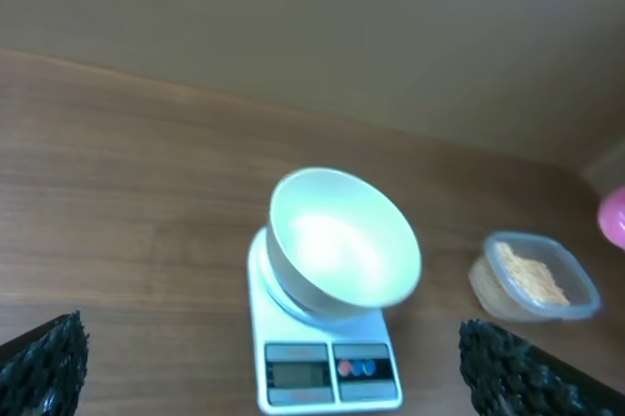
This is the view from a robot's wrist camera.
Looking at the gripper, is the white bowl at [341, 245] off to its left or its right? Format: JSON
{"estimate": "right"}
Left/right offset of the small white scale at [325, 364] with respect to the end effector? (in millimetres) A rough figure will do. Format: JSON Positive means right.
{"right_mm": 42}
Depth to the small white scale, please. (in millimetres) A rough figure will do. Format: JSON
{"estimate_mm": 397}
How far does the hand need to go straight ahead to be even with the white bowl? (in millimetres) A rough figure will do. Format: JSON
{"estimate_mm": 332}
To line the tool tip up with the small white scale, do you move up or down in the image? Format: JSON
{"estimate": "down"}
